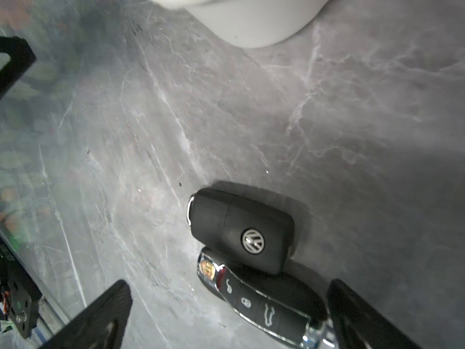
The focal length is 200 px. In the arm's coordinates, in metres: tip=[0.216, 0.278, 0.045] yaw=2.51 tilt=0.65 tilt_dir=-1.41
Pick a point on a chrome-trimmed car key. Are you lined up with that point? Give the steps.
Chrome-trimmed car key: at (262, 306)
Where the gripper would land if lowered vertically: (238, 274)
Error right in the picture ≈ 0.014 m
Error up in the picture ≈ -0.011 m
Picture right, in the arm's axes = (cos(yaw), sin(yaw)) = (cos(2.51), sin(2.51)) = (-0.807, 0.590)
Picture up, in the arm's axes = (-sin(yaw), cos(yaw)) = (-0.590, -0.807)
Move = error right × picture right + error up × picture up = 0.014 × (-0.807, 0.590) + (-0.011) × (-0.590, -0.807) = (-0.005, 0.017) m
New position = tip + move = (0.216, 0.278) + (-0.005, 0.017) = (0.211, 0.295) m
Distance to move = √((-0.005)² + 0.017²) = 0.018 m
Lined up (within 0.02 m)? 0.018 < 0.02, so yes
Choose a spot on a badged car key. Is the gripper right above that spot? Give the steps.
Badged car key: at (241, 231)
Where the gripper would land if lowered vertically: (238, 274)
Error right in the picture ≈ 0.001 m
Error up in the picture ≈ 0.023 m
Picture right, in the arm's axes = (cos(yaw), sin(yaw)) = (cos(2.51), sin(2.51)) = (-0.807, 0.590)
Picture up, in the arm's axes = (-sin(yaw), cos(yaw)) = (-0.590, -0.807)
Move = error right × picture right + error up × picture up = 0.001 × (-0.807, 0.590) + 0.023 × (-0.590, -0.807) = (-0.014, -0.018) m
New position = tip + move = (0.216, 0.278) + (-0.014, -0.018) = (0.202, 0.260) m
Distance to move = √((-0.014)² + (-0.018)²) = 0.023 m
Lined up (within 0.02 m)? 0.023 ≥ 0.02, so no
